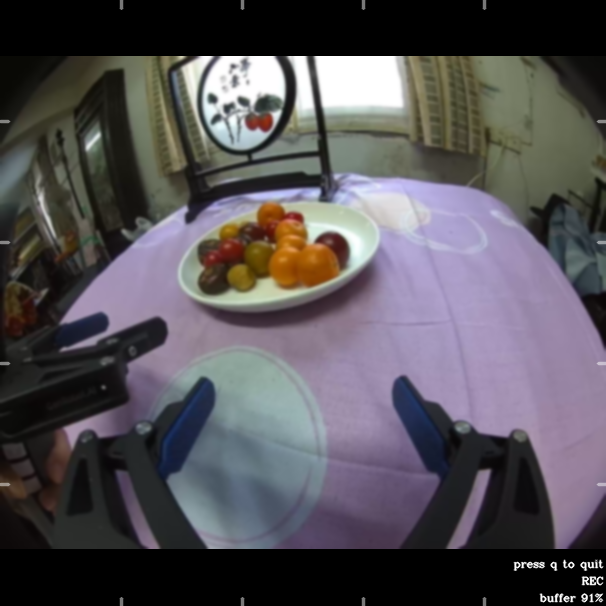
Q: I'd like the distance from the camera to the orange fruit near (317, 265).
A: 20.4 cm
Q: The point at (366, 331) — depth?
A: 20.0 cm
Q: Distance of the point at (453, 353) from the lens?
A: 16.8 cm
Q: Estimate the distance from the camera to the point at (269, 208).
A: 33.0 cm
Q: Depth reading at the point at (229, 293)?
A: 25.0 cm
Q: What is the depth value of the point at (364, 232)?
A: 27.9 cm
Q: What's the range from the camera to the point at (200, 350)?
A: 20.7 cm
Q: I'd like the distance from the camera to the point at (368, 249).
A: 24.6 cm
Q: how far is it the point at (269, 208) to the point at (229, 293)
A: 16.3 cm
